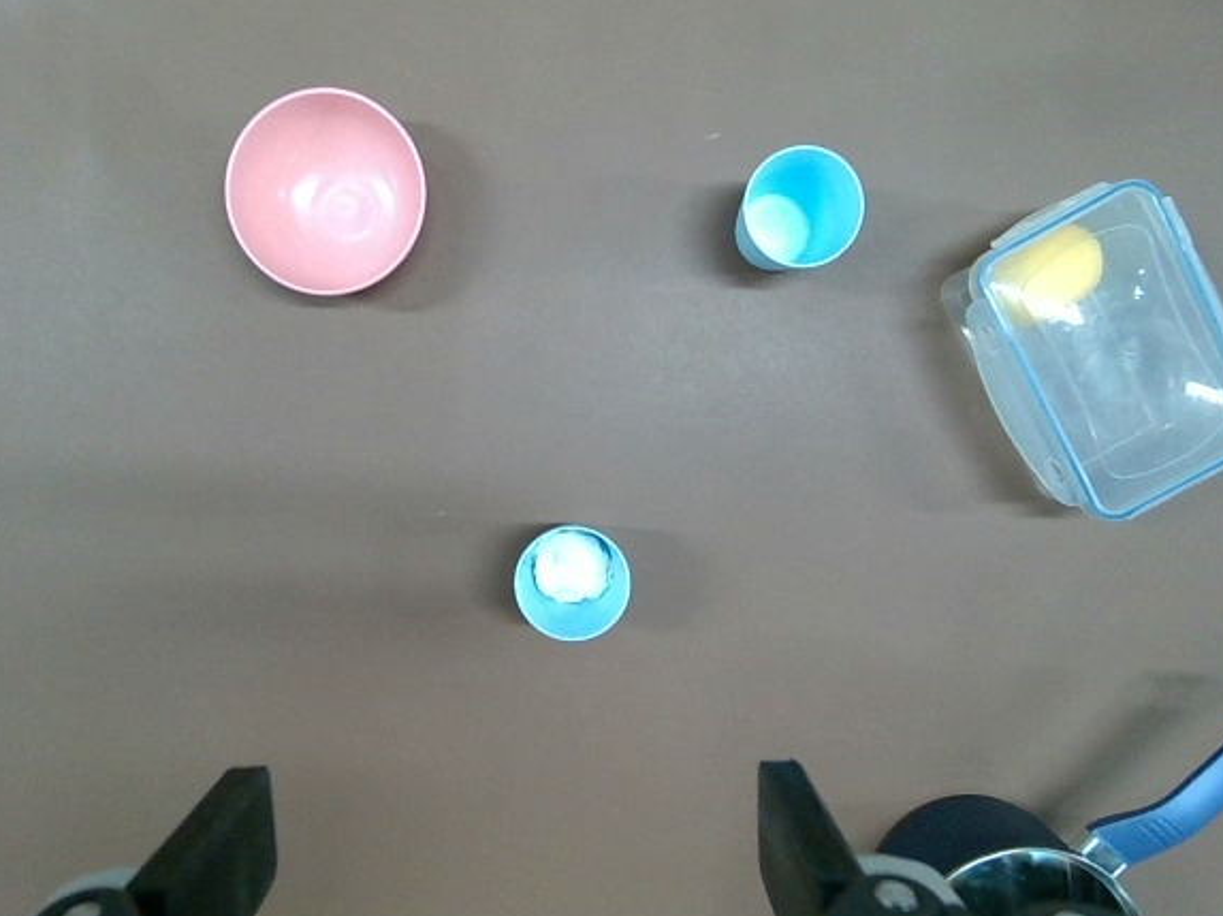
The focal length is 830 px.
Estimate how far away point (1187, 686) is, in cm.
63.3
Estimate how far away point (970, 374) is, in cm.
61.0
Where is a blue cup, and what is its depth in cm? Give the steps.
Pixel: (803, 208)
Endpoints: (799, 146), (799, 267)
Size in pixels = 267 - 146 = 121 px
True size ~ 8.4 cm
Depth = focal length * true size / size in pixels = 830 * 8.4 / 121 = 57.6 cm
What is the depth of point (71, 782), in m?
0.644
